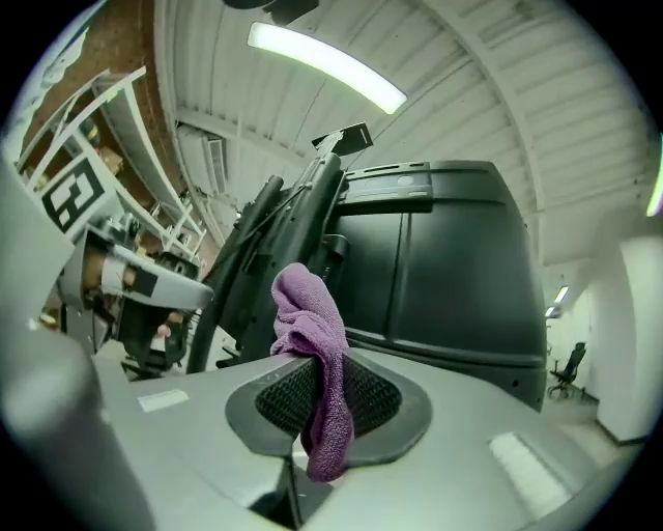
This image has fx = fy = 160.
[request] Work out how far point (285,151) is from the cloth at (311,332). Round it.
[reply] 88 inches
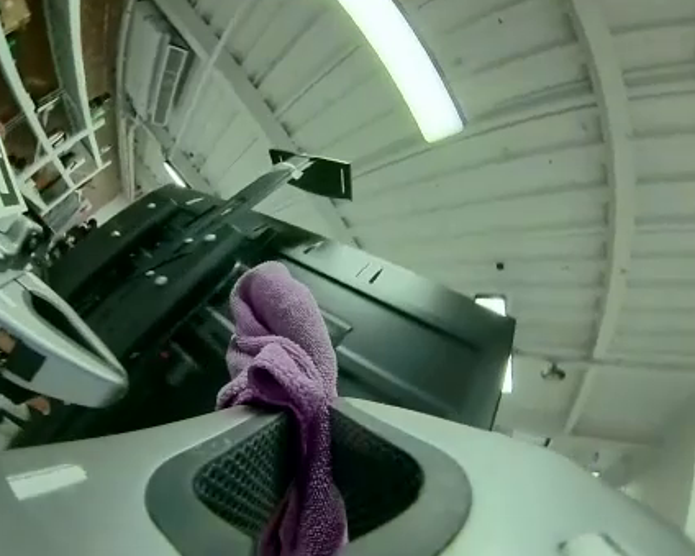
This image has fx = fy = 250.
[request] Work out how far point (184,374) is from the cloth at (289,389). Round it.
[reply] 12 inches
